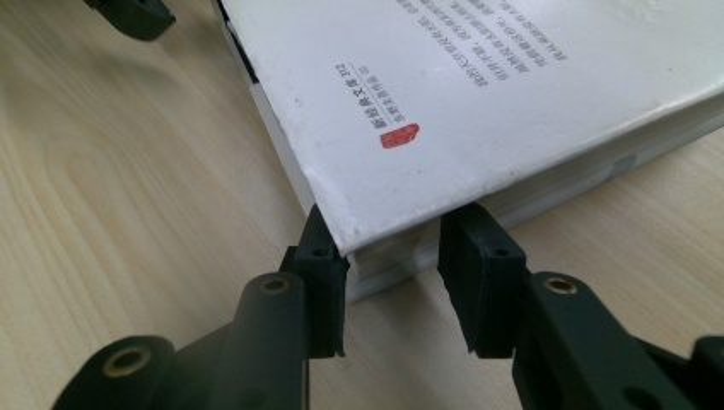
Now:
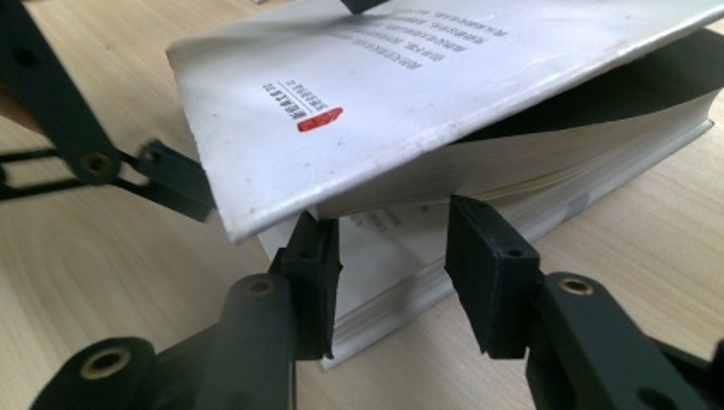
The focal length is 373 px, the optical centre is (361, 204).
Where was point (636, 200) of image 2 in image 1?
[686, 168]
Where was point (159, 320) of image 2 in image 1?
[170, 238]
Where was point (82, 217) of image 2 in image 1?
[88, 122]
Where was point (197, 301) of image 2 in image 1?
[212, 223]
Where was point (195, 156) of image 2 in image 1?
[216, 70]
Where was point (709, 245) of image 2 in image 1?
out of view
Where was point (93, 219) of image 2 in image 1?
[99, 125]
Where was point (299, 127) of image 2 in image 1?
moved
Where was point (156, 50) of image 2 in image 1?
out of view
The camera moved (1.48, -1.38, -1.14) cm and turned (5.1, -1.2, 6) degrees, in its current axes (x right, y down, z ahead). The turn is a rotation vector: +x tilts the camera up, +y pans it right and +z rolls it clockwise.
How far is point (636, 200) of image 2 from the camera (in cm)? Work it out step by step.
In image 1: (686, 168)
Lens distortion: small
Without the rotation = (686, 168) rotated by (-5.1, 1.2, -6) degrees = (693, 166)
Parallax in x = 693 - 636 = 57 px
Pixels from centre = 693 - 361 = 332 px
Depth = (focal length · move right - pixels from centre · move ahead) / parallax = (373 · 1.48 - 332 · (-1.14)) / 57 = (552.04 - (-378.48)) / 57 = 930.52 / 57 = 16.3 cm
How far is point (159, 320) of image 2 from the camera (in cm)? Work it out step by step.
In image 1: (170, 238)
Lens distortion: small
Without the rotation = (170, 238) rotated by (-5.1, 1.2, -6) degrees = (183, 291)
Parallax in y = 291 - 320 = -29 px
Pixels from centre = 291 - 204 = 87 px
Depth = (focal length · move down - pixels from centre · move ahead) / parallax = (373 · (-1.38) - 87 · (-1.14)) / (-29) = (-514.74 - (-99.18)) / (-29) = -415.56 / (-29) = 14.3 cm
